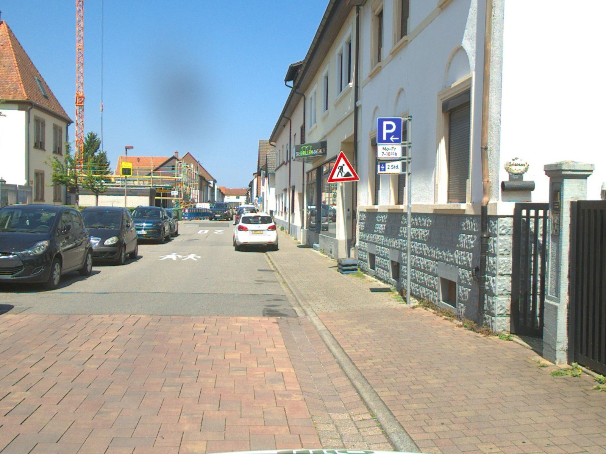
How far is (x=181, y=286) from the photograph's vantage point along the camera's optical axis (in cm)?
1285

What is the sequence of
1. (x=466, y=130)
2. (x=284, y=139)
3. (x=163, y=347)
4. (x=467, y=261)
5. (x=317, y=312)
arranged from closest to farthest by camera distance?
(x=163, y=347), (x=467, y=261), (x=466, y=130), (x=317, y=312), (x=284, y=139)

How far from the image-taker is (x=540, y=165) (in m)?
7.33

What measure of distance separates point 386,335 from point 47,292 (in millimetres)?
7113

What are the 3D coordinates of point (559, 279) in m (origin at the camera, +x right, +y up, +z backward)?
(2.59, -0.51, -6.21)

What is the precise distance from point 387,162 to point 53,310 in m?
5.87

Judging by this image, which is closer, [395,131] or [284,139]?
[395,131]

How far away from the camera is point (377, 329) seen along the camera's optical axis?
8210 mm

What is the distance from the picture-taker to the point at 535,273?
7.34 meters

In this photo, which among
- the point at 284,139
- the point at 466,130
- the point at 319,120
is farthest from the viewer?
the point at 284,139

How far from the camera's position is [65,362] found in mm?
6345

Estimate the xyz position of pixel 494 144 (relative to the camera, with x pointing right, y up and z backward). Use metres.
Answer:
(2.41, 1.00, -7.75)

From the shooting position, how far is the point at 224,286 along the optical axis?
1306 centimetres

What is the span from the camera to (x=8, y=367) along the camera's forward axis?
607 centimetres

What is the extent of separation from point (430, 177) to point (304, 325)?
3.26m

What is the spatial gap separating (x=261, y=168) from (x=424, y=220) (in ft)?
207

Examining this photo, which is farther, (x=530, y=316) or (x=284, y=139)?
(x=284, y=139)

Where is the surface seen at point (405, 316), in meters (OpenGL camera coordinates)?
(1.52, -1.27, -9.17)

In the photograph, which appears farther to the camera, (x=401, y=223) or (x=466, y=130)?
(x=401, y=223)

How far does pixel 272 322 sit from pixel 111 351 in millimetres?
2780

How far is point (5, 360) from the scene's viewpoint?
249 inches

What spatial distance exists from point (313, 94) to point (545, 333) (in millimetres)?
20555

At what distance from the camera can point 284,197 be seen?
4350 cm
